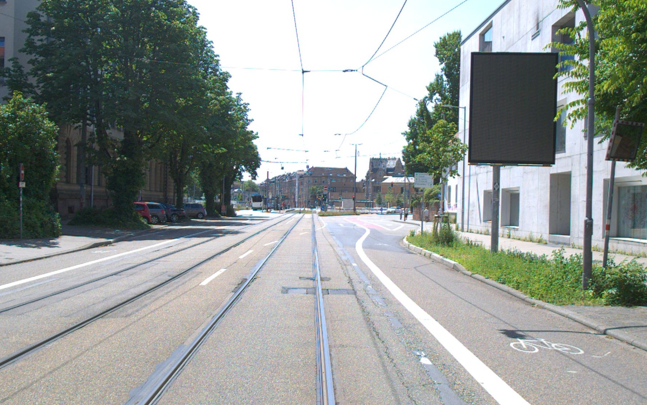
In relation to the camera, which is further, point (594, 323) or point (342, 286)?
point (342, 286)

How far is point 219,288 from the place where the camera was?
38.2 ft

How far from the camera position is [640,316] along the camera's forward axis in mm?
9352

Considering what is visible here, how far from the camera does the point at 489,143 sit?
18.0 m

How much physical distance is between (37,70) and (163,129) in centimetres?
761

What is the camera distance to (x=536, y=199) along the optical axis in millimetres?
30207

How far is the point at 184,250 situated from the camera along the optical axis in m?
20.5

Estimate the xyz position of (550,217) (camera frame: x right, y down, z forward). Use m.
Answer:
(10.46, 0.66, 28.55)

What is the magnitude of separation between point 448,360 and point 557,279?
6336 mm

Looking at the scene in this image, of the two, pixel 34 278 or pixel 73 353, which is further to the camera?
pixel 34 278

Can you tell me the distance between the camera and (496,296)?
11821 millimetres

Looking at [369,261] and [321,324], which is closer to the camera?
[321,324]

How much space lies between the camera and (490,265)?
15.5 m

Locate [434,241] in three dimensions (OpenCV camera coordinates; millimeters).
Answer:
(4455, 1479, 24762)

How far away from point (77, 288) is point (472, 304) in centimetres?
715

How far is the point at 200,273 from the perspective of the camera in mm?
14121

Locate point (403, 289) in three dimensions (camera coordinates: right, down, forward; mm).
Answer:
(1576, 1631, 12191)

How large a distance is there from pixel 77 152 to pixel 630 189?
36.6m

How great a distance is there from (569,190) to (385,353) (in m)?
23.8

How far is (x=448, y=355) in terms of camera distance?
21.9ft

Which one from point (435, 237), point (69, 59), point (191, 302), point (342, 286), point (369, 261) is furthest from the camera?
point (69, 59)

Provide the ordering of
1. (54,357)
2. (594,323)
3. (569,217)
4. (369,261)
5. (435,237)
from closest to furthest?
1. (54,357)
2. (594,323)
3. (369,261)
4. (435,237)
5. (569,217)

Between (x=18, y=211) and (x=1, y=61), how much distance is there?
51.3 ft
